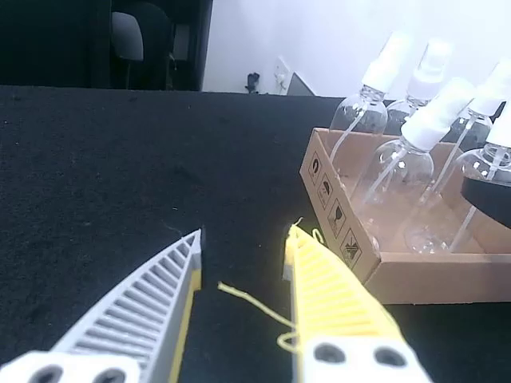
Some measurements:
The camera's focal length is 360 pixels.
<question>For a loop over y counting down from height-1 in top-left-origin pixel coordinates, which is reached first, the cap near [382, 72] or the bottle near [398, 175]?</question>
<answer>the bottle</answer>
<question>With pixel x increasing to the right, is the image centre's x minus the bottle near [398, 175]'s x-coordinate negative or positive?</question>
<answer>negative</answer>
